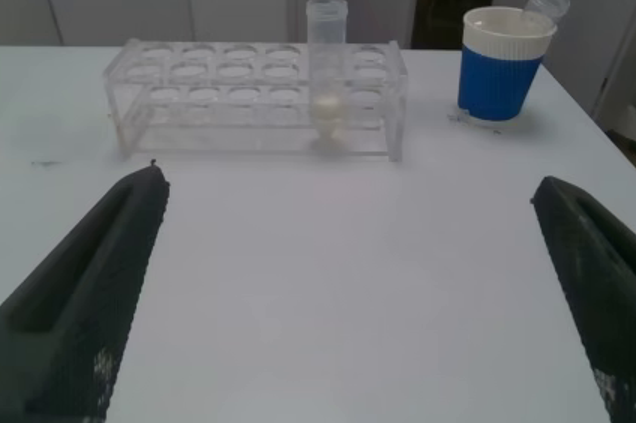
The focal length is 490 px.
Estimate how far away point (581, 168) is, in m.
0.41
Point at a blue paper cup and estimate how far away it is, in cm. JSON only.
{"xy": [509, 36], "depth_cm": 39.3}
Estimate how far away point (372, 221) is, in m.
0.35
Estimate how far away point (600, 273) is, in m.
0.09
